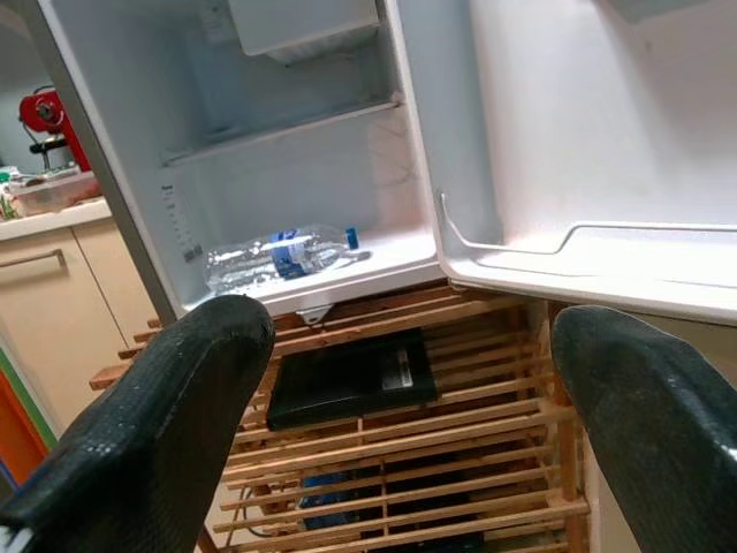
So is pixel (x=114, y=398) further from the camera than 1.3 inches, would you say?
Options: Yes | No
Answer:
Yes
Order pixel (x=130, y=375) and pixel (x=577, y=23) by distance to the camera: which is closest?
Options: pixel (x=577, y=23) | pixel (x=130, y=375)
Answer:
pixel (x=130, y=375)
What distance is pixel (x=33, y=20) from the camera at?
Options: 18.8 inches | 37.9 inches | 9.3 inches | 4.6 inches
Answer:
18.8 inches
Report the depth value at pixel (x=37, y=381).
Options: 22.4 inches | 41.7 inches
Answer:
41.7 inches
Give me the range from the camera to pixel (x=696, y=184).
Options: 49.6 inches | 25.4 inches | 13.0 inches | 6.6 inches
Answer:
13.0 inches
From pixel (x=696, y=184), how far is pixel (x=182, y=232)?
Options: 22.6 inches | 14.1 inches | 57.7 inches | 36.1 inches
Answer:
22.6 inches
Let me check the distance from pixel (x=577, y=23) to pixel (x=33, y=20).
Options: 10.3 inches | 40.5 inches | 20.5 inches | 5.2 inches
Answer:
20.5 inches
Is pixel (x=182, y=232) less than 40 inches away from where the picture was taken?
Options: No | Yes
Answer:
Yes
